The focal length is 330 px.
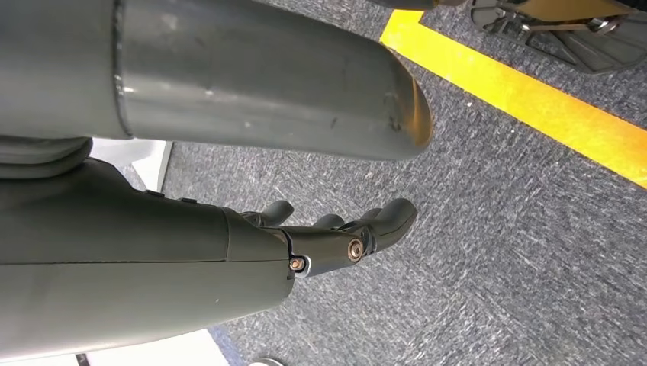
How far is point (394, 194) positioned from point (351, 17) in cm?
37.2

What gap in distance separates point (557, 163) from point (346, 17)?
1.573 ft

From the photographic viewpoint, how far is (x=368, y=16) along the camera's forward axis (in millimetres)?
638

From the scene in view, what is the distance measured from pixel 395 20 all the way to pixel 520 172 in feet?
1.122

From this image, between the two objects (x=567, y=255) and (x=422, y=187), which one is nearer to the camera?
(x=567, y=255)

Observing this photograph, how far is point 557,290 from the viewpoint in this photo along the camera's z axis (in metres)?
0.469

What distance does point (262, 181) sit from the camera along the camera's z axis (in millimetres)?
920

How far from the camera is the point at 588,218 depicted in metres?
0.436

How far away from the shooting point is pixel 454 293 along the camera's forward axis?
1.886 ft

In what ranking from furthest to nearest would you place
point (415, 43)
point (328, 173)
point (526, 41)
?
1. point (328, 173)
2. point (415, 43)
3. point (526, 41)

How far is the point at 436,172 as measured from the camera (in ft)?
1.888

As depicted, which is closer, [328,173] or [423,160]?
[423,160]

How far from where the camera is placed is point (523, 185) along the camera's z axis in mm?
485

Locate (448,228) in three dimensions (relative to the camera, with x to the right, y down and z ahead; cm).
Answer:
(21.9, 7.2, 57.2)

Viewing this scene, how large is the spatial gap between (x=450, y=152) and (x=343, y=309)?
0.431m

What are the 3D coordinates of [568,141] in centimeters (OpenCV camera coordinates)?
(33.4, -6.2, 44.2)

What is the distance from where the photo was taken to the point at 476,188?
1.744 ft

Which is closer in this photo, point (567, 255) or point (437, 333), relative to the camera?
point (567, 255)

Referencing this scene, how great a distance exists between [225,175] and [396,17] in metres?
0.695

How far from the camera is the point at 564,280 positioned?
0.462 metres

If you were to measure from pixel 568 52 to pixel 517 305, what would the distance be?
1.208ft

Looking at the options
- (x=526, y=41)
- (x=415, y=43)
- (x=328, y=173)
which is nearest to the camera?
(x=526, y=41)

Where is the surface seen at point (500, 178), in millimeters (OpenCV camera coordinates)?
(275, -14, 506)
